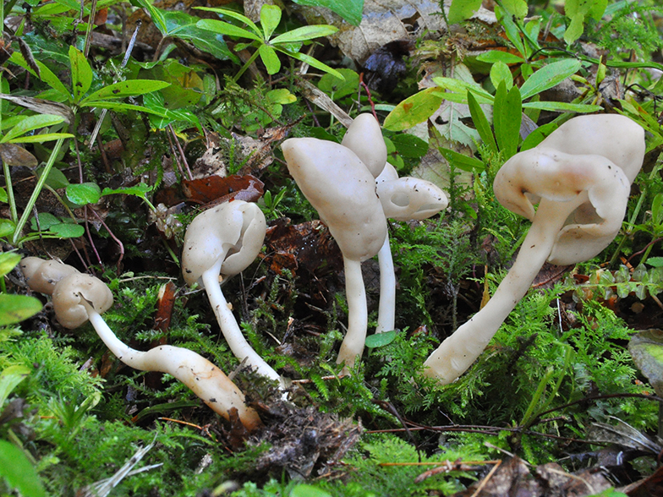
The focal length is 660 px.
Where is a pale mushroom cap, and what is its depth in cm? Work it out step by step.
Location: (562, 189)
Edge pixels: (505, 164), (620, 226)
Size in the image = sqrt((620 - 505)**2 + (226 - 164)**2) = 131 px
Actual size ~ 2.7 cm
Distance from the camera = focal length * actual size / size in the image = 660 * 2.7 / 131 = 13.6 cm
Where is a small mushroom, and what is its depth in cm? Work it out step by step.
Location: (558, 221)
Edge pixels: (441, 381), (621, 117)
Size in the image = sqrt((621 - 441)**2 + (381 - 117)**2) = 320 px
Actual size ~ 6.6 cm
Distance from the camera = focal length * actual size / size in the image = 660 * 6.6 / 320 = 13.6 cm
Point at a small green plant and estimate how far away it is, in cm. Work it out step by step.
Location: (266, 40)
Edge pixels: (200, 19), (342, 77)
Size in the image = sqrt((342 - 200)**2 + (77 - 19)**2) = 153 px
Actual size ~ 4.5 cm
Distance from the camera = focal length * actual size / size in the image = 660 * 4.5 / 153 = 19.4 cm
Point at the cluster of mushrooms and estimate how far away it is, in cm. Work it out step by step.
Location: (358, 232)
Edge pixels: (67, 325), (638, 169)
Size in the image = sqrt((638 - 67)**2 + (325 - 169)**2) = 592 px
Actual size ~ 13.4 cm
Distance from the camera = focal length * actual size / size in the image = 660 * 13.4 / 592 = 14.9 cm
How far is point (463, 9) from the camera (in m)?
0.244
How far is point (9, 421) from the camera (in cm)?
12.0
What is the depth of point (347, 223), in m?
0.152
